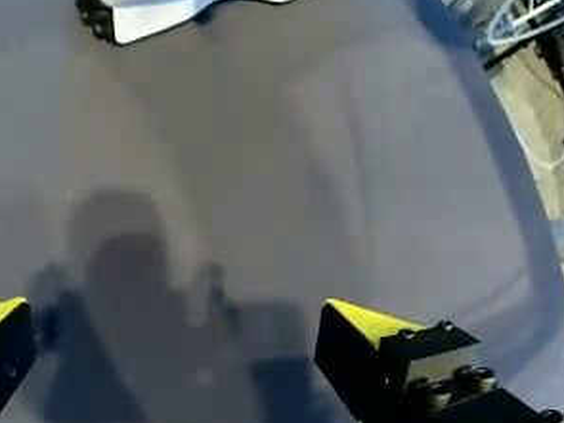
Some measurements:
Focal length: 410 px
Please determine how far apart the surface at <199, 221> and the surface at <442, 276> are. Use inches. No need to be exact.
9 inches

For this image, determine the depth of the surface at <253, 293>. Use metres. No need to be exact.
0.30 metres

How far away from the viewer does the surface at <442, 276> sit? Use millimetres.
371 millimetres

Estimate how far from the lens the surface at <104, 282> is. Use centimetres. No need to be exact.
26 centimetres

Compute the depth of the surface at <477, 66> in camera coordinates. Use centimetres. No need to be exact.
44 centimetres

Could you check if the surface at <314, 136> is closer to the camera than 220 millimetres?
no

